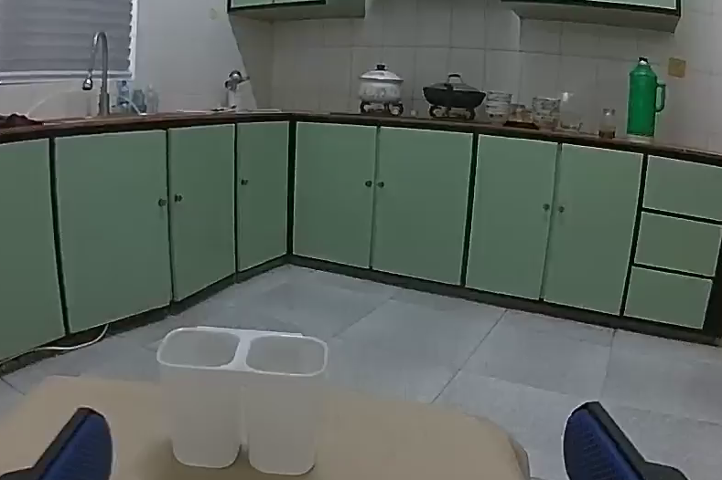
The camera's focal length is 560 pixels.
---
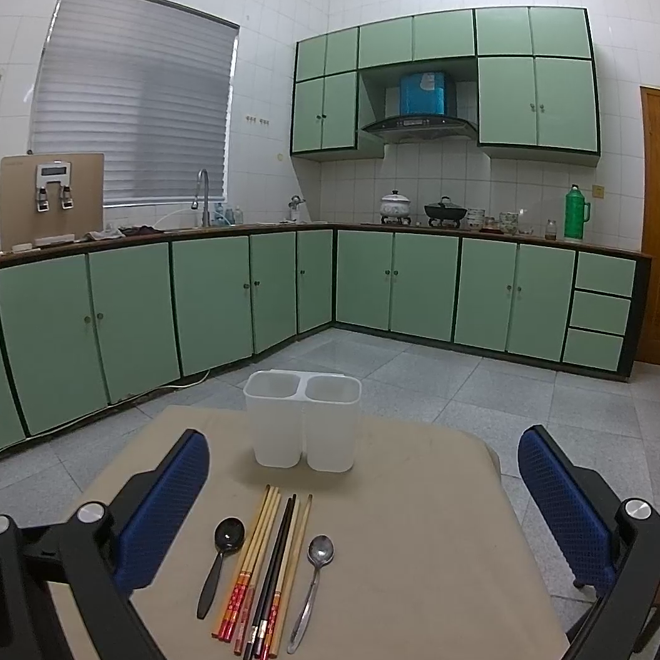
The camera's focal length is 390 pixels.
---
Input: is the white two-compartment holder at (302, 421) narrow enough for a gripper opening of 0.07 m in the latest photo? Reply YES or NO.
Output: NO
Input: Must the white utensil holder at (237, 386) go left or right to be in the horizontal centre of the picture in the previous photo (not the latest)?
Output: right
